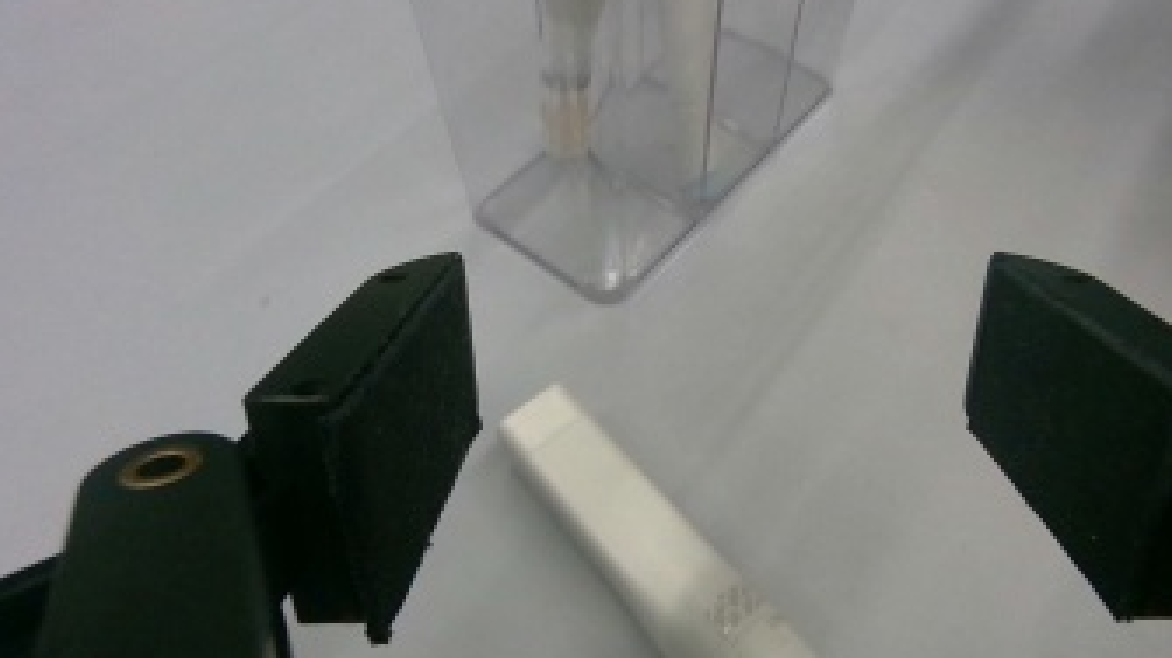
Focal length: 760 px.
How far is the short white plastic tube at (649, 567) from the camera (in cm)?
16.1
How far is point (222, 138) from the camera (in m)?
0.255
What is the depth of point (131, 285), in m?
0.222
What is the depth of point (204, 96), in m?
0.266
